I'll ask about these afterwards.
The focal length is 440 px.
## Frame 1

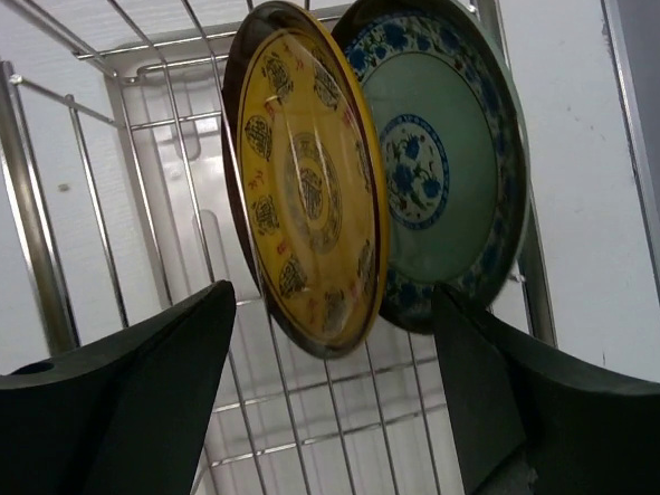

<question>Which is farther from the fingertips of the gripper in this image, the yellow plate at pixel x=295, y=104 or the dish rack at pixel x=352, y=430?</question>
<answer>the dish rack</answer>
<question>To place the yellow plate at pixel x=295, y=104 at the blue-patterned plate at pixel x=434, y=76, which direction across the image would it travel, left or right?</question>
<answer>right</answer>
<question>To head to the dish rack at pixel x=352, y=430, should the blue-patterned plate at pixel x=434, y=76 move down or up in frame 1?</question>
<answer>down</answer>
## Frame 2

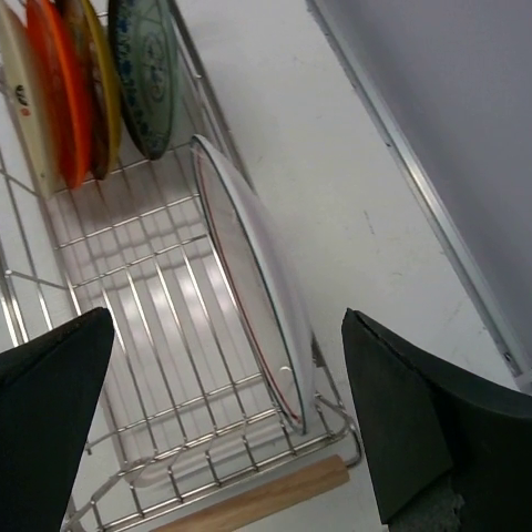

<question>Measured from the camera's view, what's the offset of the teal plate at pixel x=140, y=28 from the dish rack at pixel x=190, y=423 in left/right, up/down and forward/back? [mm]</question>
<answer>38 mm left, 336 mm up, 28 mm back</answer>
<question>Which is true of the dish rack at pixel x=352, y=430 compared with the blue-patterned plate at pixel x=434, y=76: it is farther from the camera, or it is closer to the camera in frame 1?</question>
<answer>farther</answer>
